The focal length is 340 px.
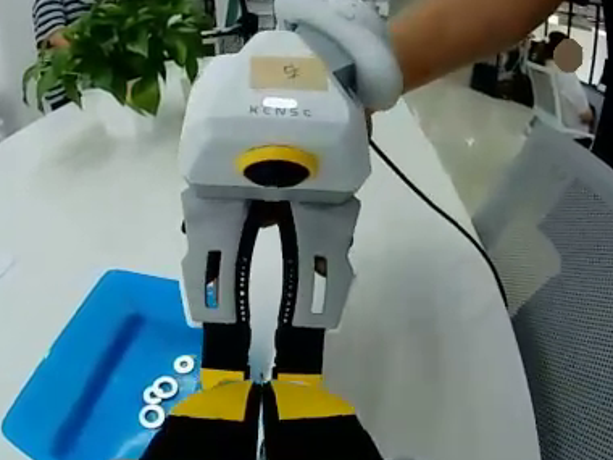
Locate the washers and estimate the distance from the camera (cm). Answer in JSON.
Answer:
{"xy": [165, 389], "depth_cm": 21.8}

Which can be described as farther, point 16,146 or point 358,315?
point 16,146

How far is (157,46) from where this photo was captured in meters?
0.505

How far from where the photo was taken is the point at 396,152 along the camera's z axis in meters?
0.579

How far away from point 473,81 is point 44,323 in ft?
18.695

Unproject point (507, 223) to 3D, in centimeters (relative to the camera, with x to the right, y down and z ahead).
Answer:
(25.5, -0.7, 37.7)

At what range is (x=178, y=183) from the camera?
47.5cm

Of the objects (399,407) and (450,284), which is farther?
(450,284)

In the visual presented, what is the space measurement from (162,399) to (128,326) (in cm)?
8.1

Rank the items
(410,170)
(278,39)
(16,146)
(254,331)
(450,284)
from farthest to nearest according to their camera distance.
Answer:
(16,146) → (410,170) → (450,284) → (254,331) → (278,39)

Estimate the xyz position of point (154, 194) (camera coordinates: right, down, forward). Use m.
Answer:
(-0.215, -0.051, 0.448)

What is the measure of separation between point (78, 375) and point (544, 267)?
47.1cm

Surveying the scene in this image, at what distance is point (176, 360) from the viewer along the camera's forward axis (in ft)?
0.780

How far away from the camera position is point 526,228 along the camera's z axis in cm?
35.2

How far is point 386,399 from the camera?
226 millimetres

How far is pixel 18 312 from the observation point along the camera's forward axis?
25.4 centimetres

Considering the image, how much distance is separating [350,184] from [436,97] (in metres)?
4.799

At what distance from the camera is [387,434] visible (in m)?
0.203
